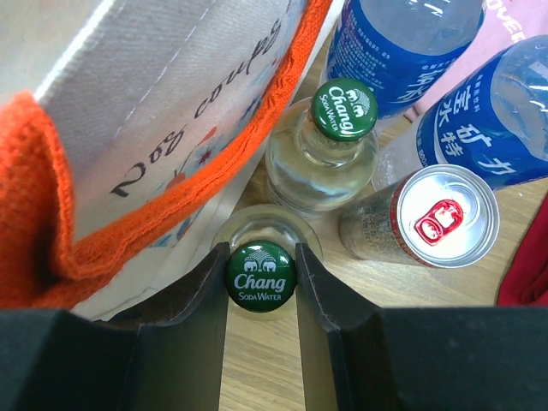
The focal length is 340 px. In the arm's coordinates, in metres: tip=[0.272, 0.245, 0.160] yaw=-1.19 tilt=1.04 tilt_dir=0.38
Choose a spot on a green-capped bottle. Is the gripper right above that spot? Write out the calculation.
Green-capped bottle: pixel (264, 275)
Spot straight below the gripper: (262, 251)
Offset right in the picture ~ 0.002 m
Offset up in the picture ~ -0.009 m
Picture right, in the arm's axes = (cos(yaw), sin(yaw)) = (cos(-1.19), sin(-1.19)) = (0.372, -0.928)
Picture up, in the arm's axes = (-sin(yaw), cos(yaw)) = (0.928, 0.372)
Move = offset right * picture right + offset up * picture up = 0.002 * (0.372, -0.928) + (-0.009) * (0.928, 0.372) = (-0.008, -0.005) m
Goal = tip + move = (0.272, 0.245) + (-0.008, -0.005) = (0.264, 0.240) m
Length of the move = sqrt((-0.008)**2 + (-0.005)**2) = 0.009 m
Lined up (within 0.02 m)? 0.009 < 0.02, so yes
